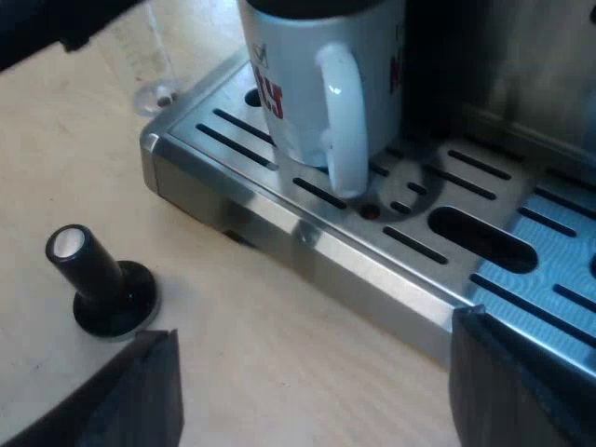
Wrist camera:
From the camera's point of view, is point (198, 270) or the mug at (307, 84) farther away? Point (198, 270).
How far from the camera would you say the tray at (372, 279) is? Round it. 28 centimeters.
I need to know which of point (551, 333) and point (7, 362) is farther from the camera. Point (7, 362).
What distance is point (169, 49) from the camera at? Round it. 48 centimeters.
